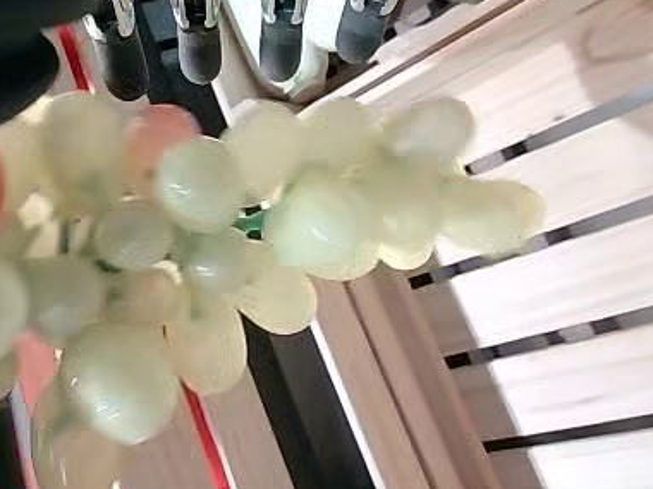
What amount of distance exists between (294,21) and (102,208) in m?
0.098

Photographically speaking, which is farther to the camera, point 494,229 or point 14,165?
point 494,229

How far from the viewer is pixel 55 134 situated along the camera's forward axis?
11.4 centimetres

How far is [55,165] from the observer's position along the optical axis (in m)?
0.114

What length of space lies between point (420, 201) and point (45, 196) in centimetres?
8.5

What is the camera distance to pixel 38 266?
10.7 centimetres

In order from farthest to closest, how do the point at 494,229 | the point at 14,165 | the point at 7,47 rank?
the point at 494,229 > the point at 14,165 > the point at 7,47

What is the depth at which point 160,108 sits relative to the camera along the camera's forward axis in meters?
0.128

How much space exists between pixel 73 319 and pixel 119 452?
0.113 feet

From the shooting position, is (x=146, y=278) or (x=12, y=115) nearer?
(x=12, y=115)

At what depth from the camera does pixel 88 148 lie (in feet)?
0.381

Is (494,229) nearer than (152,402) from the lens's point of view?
No

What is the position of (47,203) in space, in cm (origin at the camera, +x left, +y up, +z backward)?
(6.2, 0.9, -11.4)

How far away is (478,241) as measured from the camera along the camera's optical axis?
0.141 metres

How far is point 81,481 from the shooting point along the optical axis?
125 mm

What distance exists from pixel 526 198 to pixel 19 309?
12.9 centimetres

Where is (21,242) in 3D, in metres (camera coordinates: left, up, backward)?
(0.064, 0.000, -0.108)

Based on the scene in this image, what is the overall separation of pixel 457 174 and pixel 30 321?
103 mm

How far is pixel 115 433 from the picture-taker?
0.112 metres

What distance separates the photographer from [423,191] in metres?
0.130

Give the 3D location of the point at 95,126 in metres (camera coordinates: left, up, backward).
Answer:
(0.052, 0.027, -0.117)

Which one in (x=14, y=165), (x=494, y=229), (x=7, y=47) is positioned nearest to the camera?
(x=7, y=47)

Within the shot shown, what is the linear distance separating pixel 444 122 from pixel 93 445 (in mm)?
112
